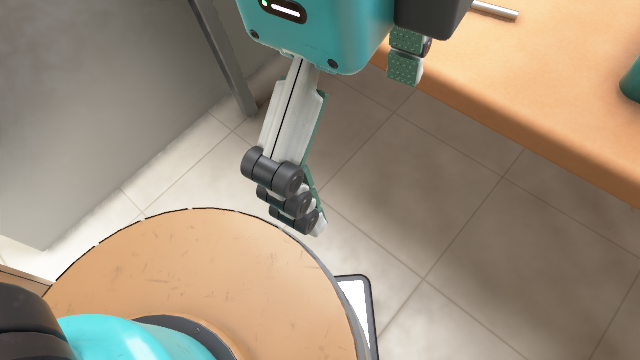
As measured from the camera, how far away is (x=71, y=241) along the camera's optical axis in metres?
1.287

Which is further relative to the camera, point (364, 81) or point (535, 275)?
point (364, 81)

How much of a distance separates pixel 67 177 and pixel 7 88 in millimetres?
334

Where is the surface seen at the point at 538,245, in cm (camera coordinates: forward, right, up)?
(109.6, 62.2, -18.7)

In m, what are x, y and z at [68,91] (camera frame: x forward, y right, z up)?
(1.043, -0.681, 0.240)

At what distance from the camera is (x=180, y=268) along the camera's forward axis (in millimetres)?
408

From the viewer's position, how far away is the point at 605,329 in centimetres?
97.9

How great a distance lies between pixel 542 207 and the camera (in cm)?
114.7

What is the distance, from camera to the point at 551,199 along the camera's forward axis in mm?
1155

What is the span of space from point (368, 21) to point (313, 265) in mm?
306

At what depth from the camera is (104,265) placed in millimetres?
420

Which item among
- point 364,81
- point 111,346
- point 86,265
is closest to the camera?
point 111,346

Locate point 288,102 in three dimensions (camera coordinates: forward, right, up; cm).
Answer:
(15.1, -1.2, 3.0)

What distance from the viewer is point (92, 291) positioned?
1.339 ft

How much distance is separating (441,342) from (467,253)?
25.9cm

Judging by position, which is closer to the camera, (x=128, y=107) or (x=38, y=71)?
(x=38, y=71)

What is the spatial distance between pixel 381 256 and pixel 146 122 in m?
0.885

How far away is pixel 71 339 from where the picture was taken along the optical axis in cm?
24.2

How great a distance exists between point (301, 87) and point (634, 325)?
122.2 centimetres

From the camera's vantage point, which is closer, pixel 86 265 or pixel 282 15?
pixel 282 15

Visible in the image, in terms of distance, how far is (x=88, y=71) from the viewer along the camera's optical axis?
105.3 centimetres

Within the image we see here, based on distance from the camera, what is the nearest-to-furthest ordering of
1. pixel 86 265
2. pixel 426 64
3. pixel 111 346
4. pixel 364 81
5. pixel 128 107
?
1. pixel 111 346
2. pixel 86 265
3. pixel 426 64
4. pixel 128 107
5. pixel 364 81

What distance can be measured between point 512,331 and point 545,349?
8.3cm
